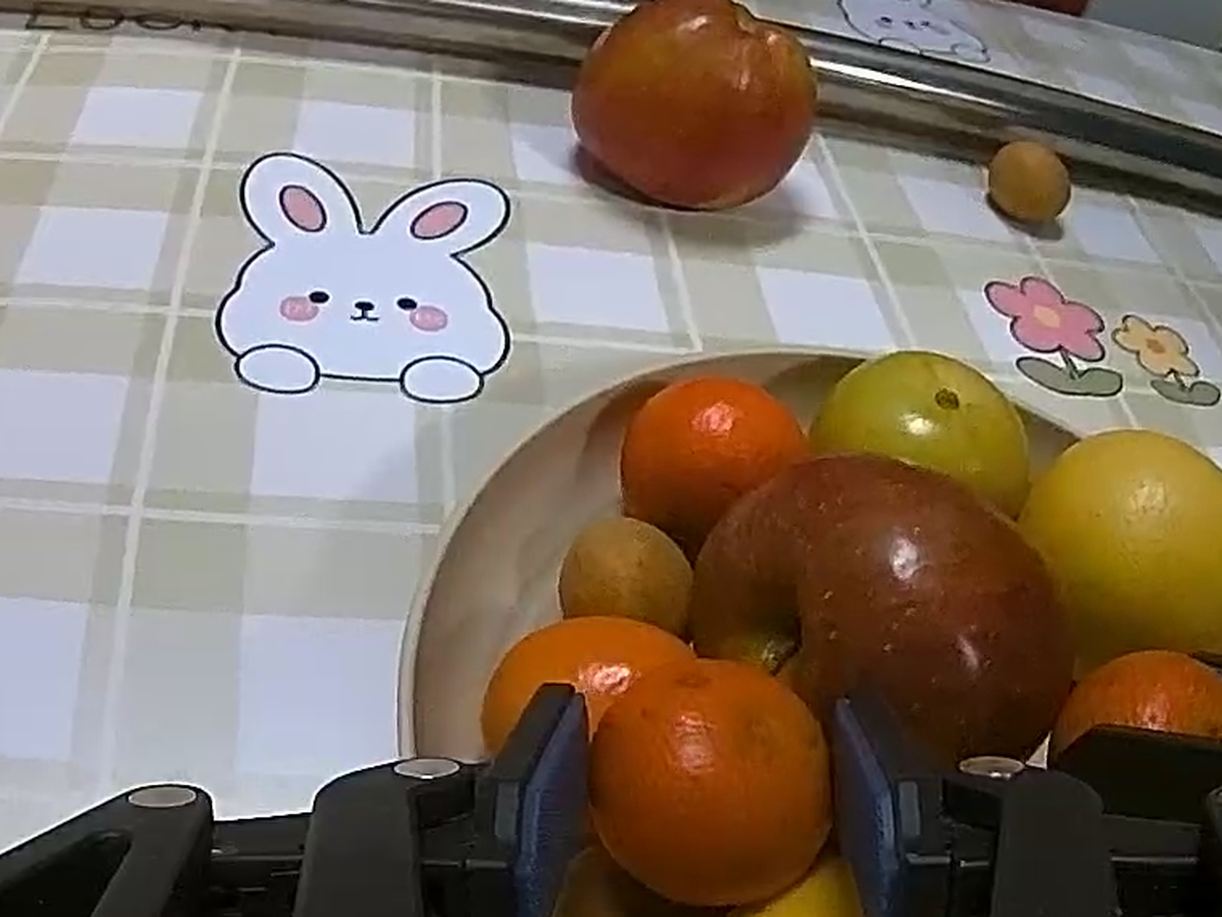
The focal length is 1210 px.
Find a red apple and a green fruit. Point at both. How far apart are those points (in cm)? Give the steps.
Red apple: pixel (856, 573), depth: about 18.1 cm
Green fruit: pixel (936, 412), depth: about 24.1 cm
Offset in the image plane: about 3.5 cm
Depth offset = 24.1 - 18.1 = 6.0 cm
Total distance = sqrt(offset in the image plane^2 + depth offset^2) = sqrt(3.5^2 + 6.0^2) = 6.9 cm
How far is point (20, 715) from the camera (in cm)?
18.2
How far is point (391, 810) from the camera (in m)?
0.097
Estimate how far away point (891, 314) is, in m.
0.340
